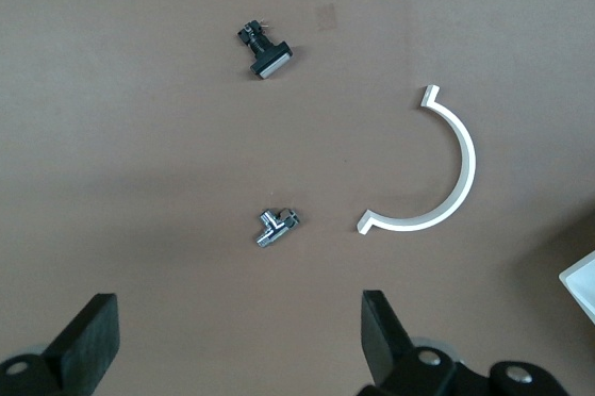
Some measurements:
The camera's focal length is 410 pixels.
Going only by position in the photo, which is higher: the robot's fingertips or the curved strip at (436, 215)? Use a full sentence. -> The curved strip at (436, 215) is higher in the photo.
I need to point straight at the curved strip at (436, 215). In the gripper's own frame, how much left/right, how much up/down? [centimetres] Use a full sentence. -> Aligning the claw with the curved strip at (436, 215) in gripper coordinates takes 21.1 centimetres right and 5.0 centimetres down.
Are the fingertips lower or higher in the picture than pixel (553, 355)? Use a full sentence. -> The fingertips are higher in the picture.
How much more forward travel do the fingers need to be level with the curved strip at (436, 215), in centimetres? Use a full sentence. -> To be level with the curved strip at (436, 215), the gripper must still advance 32.3 centimetres.
